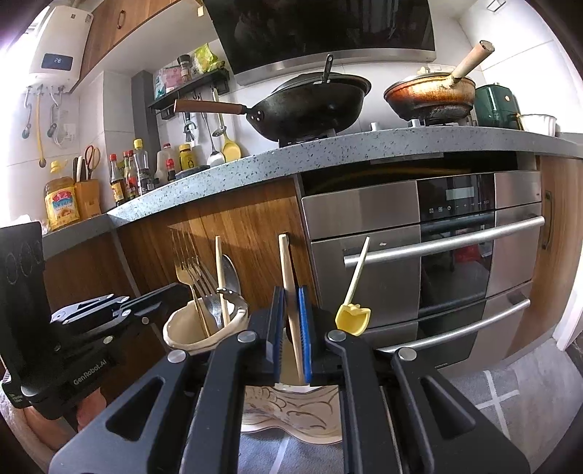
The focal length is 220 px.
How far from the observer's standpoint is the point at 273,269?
0.411 meters

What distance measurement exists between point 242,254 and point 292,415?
0.310 m

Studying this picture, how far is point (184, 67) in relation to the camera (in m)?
0.697

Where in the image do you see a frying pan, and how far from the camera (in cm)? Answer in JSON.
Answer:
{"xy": [429, 94], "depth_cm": 40.9}

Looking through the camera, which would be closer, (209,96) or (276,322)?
(276,322)

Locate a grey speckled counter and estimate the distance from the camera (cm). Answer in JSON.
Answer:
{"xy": [328, 152], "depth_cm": 30.7}

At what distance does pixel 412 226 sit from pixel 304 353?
350 millimetres

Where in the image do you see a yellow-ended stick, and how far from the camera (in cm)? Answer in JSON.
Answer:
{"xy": [353, 310], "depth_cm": 15.6}

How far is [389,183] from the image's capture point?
0.335 m

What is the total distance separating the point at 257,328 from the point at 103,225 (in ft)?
1.738

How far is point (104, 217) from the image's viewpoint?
39.8cm

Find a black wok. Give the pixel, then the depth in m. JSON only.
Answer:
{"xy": [309, 105], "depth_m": 0.463}

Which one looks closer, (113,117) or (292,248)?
(292,248)

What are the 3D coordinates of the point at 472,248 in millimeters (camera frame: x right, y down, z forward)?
(367, 19, 337)

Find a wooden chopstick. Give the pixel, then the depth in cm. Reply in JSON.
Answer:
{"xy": [289, 288], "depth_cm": 12.4}

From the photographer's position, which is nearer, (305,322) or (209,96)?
(305,322)

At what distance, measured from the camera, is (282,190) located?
36.4cm

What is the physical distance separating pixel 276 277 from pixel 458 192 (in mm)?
380

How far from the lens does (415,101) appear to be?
1.492ft

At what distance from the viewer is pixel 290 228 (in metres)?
0.382

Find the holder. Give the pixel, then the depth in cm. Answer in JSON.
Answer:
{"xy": [291, 408], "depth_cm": 13.4}

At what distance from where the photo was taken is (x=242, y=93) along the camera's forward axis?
819mm

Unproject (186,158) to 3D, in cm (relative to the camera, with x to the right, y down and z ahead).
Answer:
(-45.1, -35.5, 86.9)
